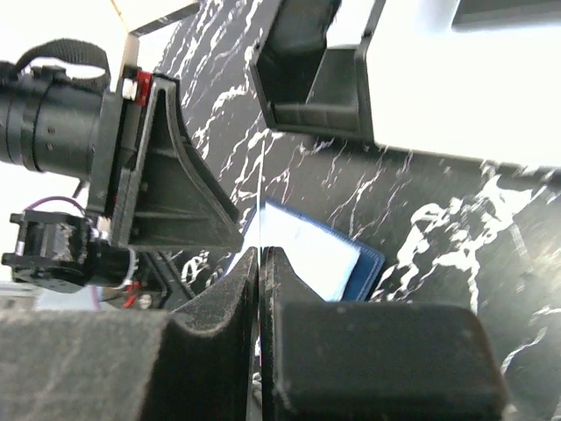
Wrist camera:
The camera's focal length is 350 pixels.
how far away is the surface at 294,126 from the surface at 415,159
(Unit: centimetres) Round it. Roughly 11 cm.
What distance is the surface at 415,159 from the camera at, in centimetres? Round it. It's roughly 27 cm from the lens.
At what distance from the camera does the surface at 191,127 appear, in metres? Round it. Approximately 0.49 m.
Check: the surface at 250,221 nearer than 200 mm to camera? No
